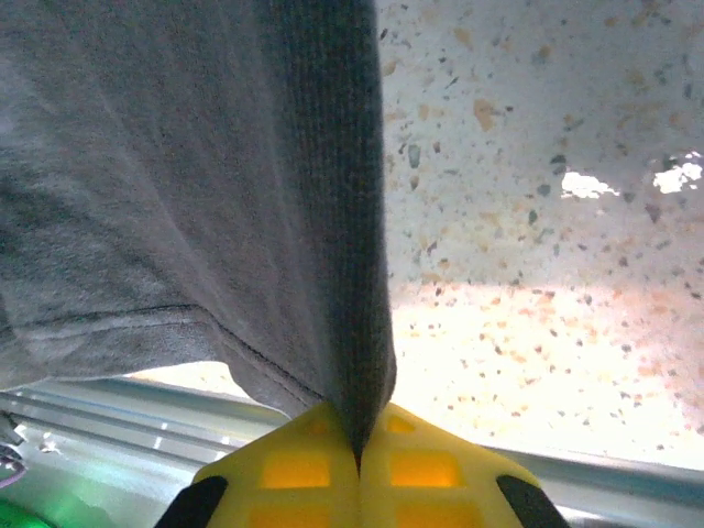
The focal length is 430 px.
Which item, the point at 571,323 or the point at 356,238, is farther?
the point at 571,323

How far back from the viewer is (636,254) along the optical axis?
0.088 meters

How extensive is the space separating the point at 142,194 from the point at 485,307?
0.098 m

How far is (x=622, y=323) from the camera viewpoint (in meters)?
0.100

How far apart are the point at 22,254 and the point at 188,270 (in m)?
0.063

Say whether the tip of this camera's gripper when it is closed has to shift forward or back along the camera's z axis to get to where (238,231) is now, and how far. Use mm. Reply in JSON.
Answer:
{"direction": "forward", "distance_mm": 18}

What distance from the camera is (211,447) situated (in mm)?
234

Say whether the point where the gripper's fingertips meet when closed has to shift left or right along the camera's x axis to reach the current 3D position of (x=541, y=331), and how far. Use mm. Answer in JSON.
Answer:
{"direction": "right", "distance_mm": 47}

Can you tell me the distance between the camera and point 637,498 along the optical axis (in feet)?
0.448

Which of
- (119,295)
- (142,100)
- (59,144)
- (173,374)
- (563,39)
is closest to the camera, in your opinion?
(563,39)

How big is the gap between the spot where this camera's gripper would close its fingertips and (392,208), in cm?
5.0

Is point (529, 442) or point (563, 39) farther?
point (529, 442)

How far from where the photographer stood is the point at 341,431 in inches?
3.05

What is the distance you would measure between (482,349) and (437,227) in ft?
0.136

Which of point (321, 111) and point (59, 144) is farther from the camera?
point (59, 144)

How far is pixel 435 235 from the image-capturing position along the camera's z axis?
102 millimetres

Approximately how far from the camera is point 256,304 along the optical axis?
122 millimetres

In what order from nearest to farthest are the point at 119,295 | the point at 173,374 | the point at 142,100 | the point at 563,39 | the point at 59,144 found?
the point at 563,39
the point at 142,100
the point at 59,144
the point at 119,295
the point at 173,374

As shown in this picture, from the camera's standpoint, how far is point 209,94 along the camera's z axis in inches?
3.58

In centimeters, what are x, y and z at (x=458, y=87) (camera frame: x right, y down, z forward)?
(1.9, -3.4, 8.0)

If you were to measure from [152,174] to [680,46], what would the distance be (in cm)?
11.3

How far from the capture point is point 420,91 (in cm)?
8.2

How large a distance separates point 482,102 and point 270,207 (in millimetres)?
50

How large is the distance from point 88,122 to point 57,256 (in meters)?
0.054

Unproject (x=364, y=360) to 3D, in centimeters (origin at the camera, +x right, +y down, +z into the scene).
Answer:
(0.2, 1.8, 8.3)

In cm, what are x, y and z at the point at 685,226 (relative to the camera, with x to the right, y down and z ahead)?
(6.4, -0.8, 8.1)

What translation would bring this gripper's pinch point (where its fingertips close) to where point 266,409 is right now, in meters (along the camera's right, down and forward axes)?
(-0.040, 0.029, 0.099)
